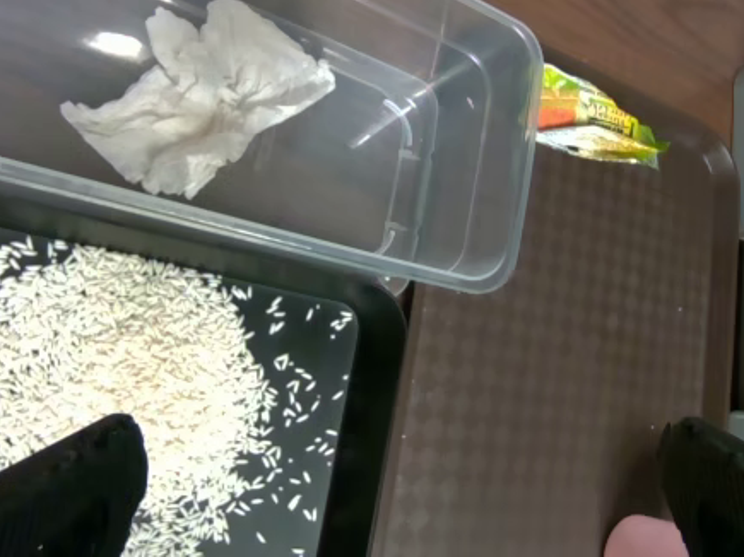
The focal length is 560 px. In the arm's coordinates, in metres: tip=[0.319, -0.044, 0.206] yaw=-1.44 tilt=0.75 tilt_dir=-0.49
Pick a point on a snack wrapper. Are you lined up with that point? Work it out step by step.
Snack wrapper: at (587, 127)
Spot straight below the gripper: (201, 363)
Offset right in the picture ≈ 0.253 m
Offset up in the picture ≈ 0.161 m
Picture right, in the arm's axes = (cos(yaw), sin(yaw)) = (cos(-1.44), sin(-1.44)) = (0.130, -0.991)
Picture up, in the arm's axes = (-sin(yaw), cos(yaw)) = (0.991, 0.130)
Move = offset right * picture right + offset up * picture up = 0.253 * (0.130, -0.991) + 0.161 * (0.991, 0.130) = (0.192, -0.230) m
Target = tip + move = (0.319, -0.044) + (0.192, -0.230) = (0.511, -0.274) m
Length of the move = sqrt(0.192^2 + (-0.230)^2) = 0.300 m
Lined up (within 0.02 m)? 0.300 >= 0.02, so no
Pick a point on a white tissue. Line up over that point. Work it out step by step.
White tissue: at (233, 79)
Spot straight below the gripper: (201, 363)
Offset right in the picture ≈ 0.003 m
Offset up in the picture ≈ 0.139 m
Picture right, in the arm's axes = (cos(yaw), sin(yaw)) = (cos(-1.44), sin(-1.44)) = (0.130, -0.991)
Picture up, in the arm's axes = (-sin(yaw), cos(yaw)) = (0.991, 0.130)
Move = offset right * picture right + offset up * picture up = 0.003 * (0.130, -0.991) + 0.139 * (0.991, 0.130) = (0.138, 0.015) m
Target = tip + move = (0.319, -0.044) + (0.138, 0.015) = (0.457, -0.029) m
Length of the move = sqrt(0.138^2 + 0.015^2) = 0.139 m
Already lined up (within 0.02 m)? 0.139 >= 0.02, so no
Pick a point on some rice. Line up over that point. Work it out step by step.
Rice: at (100, 334)
Spot straight below the gripper: (201, 363)
Offset right in the picture ≈ -0.046 m
Offset up in the picture ≈ 0.015 m
Picture right, in the arm's axes = (cos(yaw), sin(yaw)) = (cos(-1.44), sin(-1.44)) = (0.130, -0.991)
Picture up, in the arm's axes = (-sin(yaw), cos(yaw)) = (0.991, 0.130)
Move = offset right * picture right + offset up * picture up = -0.046 * (0.130, -0.991) + 0.015 * (0.991, 0.130) = (0.009, 0.048) m
Target = tip + move = (0.319, -0.044) + (0.009, 0.048) = (0.328, 0.004) m
Length of the move = sqrt(0.009^2 + 0.048^2) = 0.049 m
Already lined up (within 0.02 m)? 0.049 >= 0.02, so no
